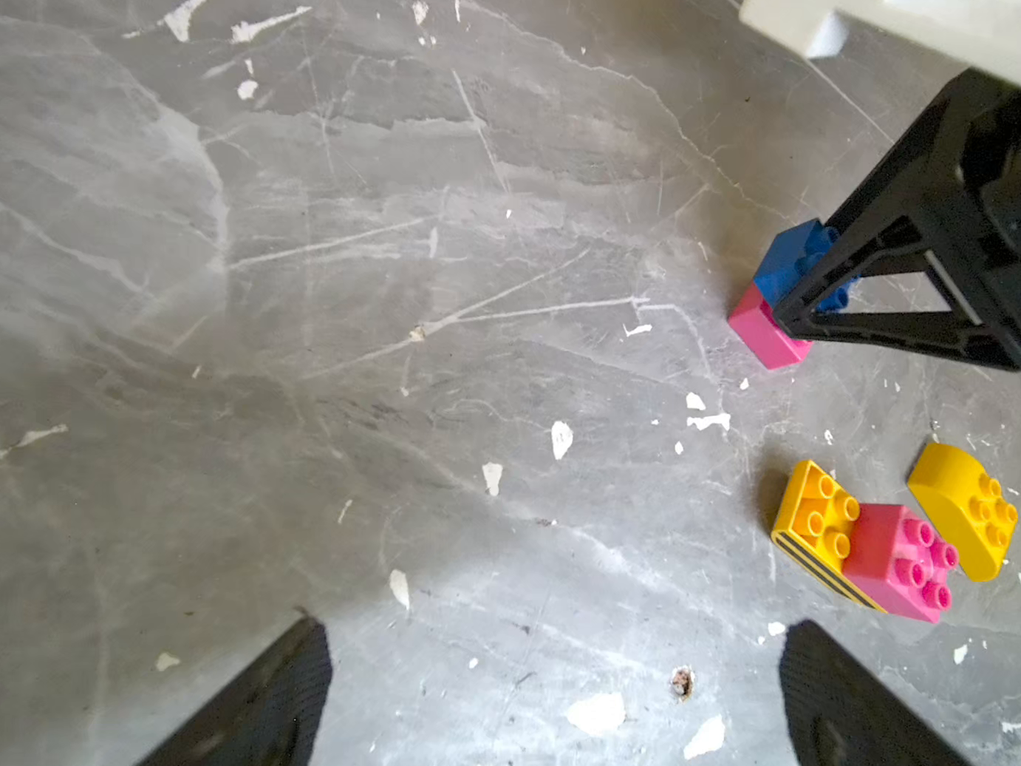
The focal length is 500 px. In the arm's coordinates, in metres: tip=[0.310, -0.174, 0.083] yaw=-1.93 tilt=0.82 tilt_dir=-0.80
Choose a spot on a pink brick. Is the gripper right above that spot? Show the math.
Pink brick: at (773, 345)
Where the gripper would land: (453, 590)
Gap right in the picture ≈ 0.137 m
Gap up in the picture ≈ 0.089 m
Picture right, in the arm's axes = (cos(yaw), sin(yaw)) = (cos(-1.93), sin(-1.93)) = (-0.352, -0.936)
Picture up, in the arm's axes = (-sin(yaw), cos(yaw)) = (0.936, -0.352)
Move = gap right × picture right + gap up × picture up = 0.137 × (-0.352, -0.936) + 0.089 × (0.936, -0.352) = (0.035, -0.160) m
Target = tip + move = (0.310, -0.174) + (0.035, -0.160) = (0.345, -0.334) m
Length of the move = √(0.035² + (-0.160)²) = 0.164 m
Lined up (within 0.02 m)? 0.164 ≥ 0.02, so no
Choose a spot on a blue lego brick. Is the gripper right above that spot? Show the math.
Blue lego brick: at (797, 249)
Where the gripper would land: (453, 590)
Gap right in the picture ≈ 0.126 m
Gap up in the picture ≈ 0.119 m
Picture right, in the arm's axes = (cos(yaw), sin(yaw)) = (cos(-1.93), sin(-1.93)) = (-0.352, -0.936)
Picture up, in the arm's axes = (-sin(yaw), cos(yaw)) = (0.936, -0.352)
Move = gap right × picture right + gap up × picture up = 0.126 × (-0.352, -0.936) + 0.119 × (0.936, -0.352) = (0.067, -0.160) m
Target = tip + move = (0.310, -0.174) + (0.067, -0.160) = (0.377, -0.334) m
Length of the move = √(0.067² + (-0.160)²) = 0.173 m
Lined up (within 0.02 m)? 0.173 ≥ 0.02, so no
